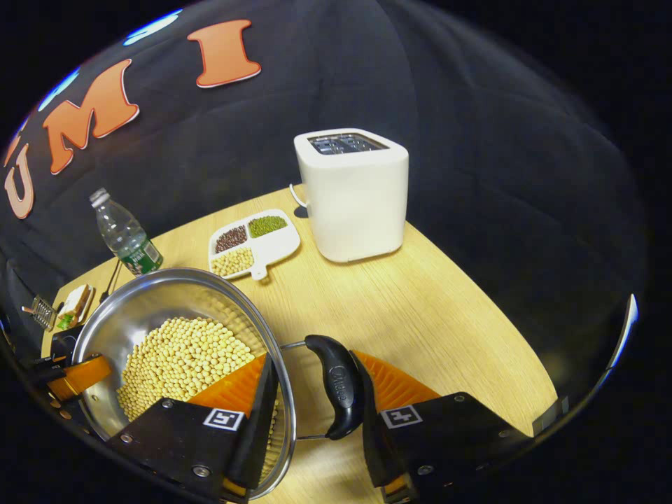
- How far is the white toaster near (353, 197) to the pot near (168, 301)?
[1] 0.245 meters [2] 0.477 meters
- [1]
- How far is the surface at (142, 365) to the surface at (201, 210)?
[1] 1.606 meters [2] 0.505 meters [3] 0.901 meters
- [2]
- How far is the surface at (276, 99) to the surface at (468, 390)?
[1] 1.574 meters [2] 0.721 meters [3] 0.151 meters [4] 0.330 meters
- [2]
- How far is the surface at (127, 332) to the surface at (435, 212)?
[1] 3.822 meters [2] 0.889 meters [3] 1.843 meters
- [2]
- Quick one: depth of the pot near (168, 301)?
[1] 0.189 meters [2] 0.875 meters [3] 0.088 meters [4] 0.407 meters
- [1]
